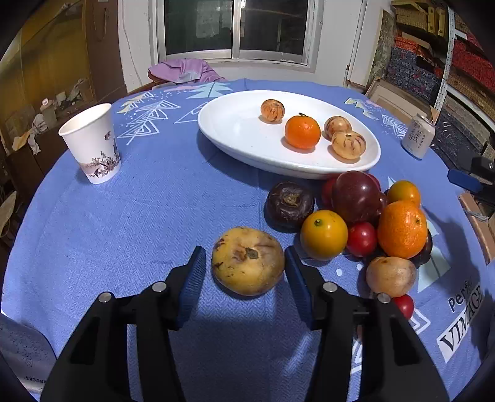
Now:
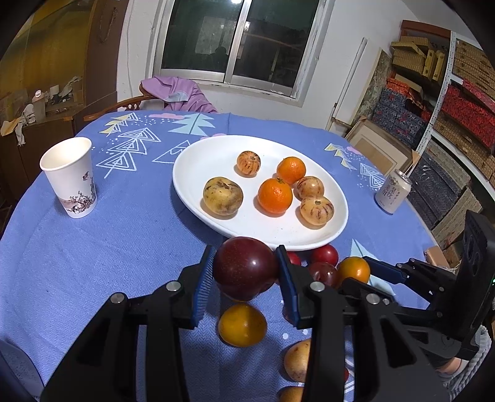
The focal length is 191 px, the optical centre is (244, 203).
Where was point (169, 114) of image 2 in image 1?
[184, 86]
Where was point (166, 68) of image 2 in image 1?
[171, 54]
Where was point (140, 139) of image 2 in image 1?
[159, 109]
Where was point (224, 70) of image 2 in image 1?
[230, 46]
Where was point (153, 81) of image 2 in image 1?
[161, 66]
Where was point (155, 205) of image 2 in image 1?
[183, 156]
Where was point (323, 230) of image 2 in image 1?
[358, 163]
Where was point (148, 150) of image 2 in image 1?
[168, 116]
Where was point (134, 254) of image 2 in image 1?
[164, 201]
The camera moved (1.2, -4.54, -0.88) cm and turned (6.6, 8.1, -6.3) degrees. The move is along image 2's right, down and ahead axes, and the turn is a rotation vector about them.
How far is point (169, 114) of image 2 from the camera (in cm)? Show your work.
Match in image 1: (184, 86)
Lens distortion: too large to triangulate
Depth by eye ≈ 44.7 cm
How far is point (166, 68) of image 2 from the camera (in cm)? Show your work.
Match in image 1: (171, 54)
Lens distortion: too large to triangulate
Depth by eye ≈ 105.9 cm
